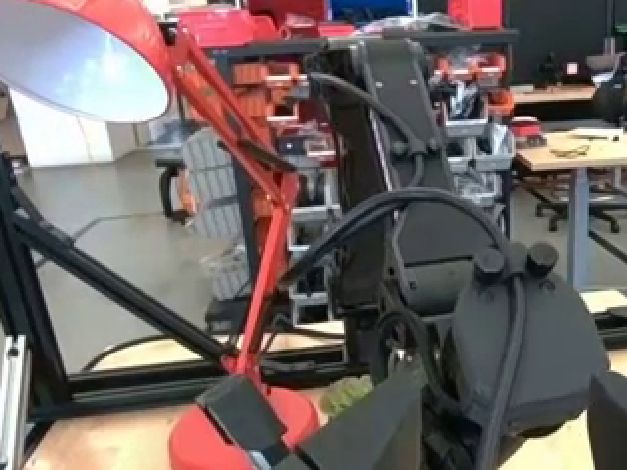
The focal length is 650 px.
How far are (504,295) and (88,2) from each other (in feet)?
0.995

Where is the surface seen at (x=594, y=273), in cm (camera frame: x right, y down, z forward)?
(140.3, 18.8, 304.9)

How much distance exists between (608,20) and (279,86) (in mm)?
3372

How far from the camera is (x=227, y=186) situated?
281.1 cm

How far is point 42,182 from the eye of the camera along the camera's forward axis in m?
5.925

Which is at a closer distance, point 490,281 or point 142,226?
point 490,281

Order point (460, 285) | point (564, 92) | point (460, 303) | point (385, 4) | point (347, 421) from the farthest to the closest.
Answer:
point (564, 92) → point (385, 4) → point (460, 285) → point (460, 303) → point (347, 421)

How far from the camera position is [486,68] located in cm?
223.4

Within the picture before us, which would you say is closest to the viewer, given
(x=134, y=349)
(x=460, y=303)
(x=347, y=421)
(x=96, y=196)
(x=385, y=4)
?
(x=347, y=421)

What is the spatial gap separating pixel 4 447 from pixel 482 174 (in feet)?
6.284

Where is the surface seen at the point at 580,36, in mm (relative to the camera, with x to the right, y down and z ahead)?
(2041, -1531, 4790)

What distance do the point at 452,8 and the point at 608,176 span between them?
7.950 ft

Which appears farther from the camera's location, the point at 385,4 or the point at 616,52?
the point at 616,52

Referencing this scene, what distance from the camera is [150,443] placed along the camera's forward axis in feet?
2.270

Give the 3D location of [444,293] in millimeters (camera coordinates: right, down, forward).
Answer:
(67, 30, 322)

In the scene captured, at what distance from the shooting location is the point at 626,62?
14.117 feet

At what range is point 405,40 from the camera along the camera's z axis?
45.8 cm

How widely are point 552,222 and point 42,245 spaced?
3533 millimetres

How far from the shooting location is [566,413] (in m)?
0.225

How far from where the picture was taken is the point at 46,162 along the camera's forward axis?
614.5 cm

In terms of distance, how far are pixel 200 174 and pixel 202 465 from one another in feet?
7.638

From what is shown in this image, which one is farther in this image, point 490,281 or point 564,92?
point 564,92

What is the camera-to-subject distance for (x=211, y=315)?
115.82 inches
